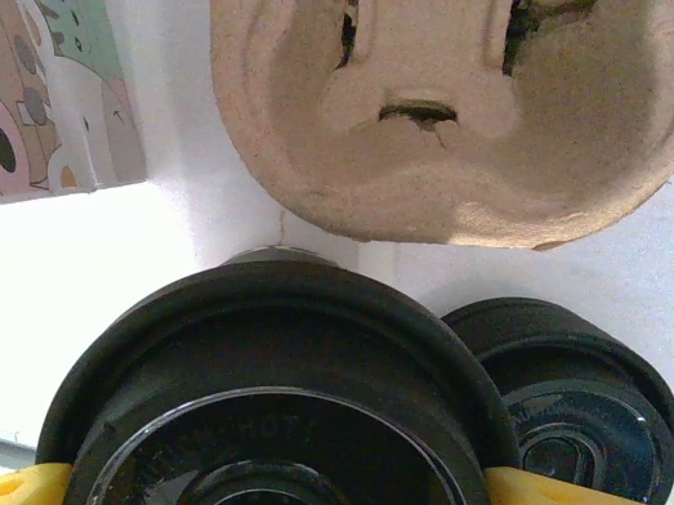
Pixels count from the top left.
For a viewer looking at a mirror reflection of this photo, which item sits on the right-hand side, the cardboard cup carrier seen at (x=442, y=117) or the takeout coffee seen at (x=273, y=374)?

the takeout coffee

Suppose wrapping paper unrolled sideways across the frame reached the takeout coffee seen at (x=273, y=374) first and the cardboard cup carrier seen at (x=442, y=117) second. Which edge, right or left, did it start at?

left

